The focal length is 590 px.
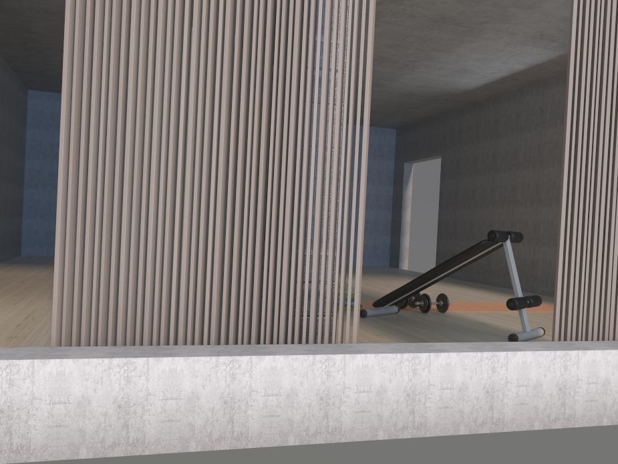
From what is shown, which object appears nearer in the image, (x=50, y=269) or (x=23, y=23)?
(x=23, y=23)

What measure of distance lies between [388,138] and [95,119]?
10.2 m

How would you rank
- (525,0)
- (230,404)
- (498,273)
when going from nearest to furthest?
1. (230,404)
2. (525,0)
3. (498,273)

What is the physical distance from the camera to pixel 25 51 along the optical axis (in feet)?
25.1

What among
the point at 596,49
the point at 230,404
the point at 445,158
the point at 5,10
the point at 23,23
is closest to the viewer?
the point at 230,404

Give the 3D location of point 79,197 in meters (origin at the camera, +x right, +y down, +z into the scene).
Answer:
(-0.77, -0.12, 2.01)

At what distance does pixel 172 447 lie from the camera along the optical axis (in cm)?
191

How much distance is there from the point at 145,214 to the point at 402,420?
1178 millimetres

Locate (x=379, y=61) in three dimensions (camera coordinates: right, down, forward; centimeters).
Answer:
(86, -208, 725)

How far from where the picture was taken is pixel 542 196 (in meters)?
7.56

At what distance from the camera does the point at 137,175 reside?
6.77ft

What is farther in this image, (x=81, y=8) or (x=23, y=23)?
(x=23, y=23)

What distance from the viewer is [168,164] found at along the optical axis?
2.12m

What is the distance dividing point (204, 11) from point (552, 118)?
252 inches

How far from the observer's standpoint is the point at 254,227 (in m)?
2.22

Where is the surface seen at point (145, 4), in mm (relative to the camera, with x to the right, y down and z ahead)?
(-564, -787, 2065)

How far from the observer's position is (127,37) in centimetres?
207

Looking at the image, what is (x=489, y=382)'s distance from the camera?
225cm

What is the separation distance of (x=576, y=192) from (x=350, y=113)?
110 cm

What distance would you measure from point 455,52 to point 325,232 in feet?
16.9

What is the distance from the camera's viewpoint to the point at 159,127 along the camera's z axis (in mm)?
2092

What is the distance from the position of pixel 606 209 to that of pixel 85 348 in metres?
2.25

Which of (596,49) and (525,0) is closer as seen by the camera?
(596,49)
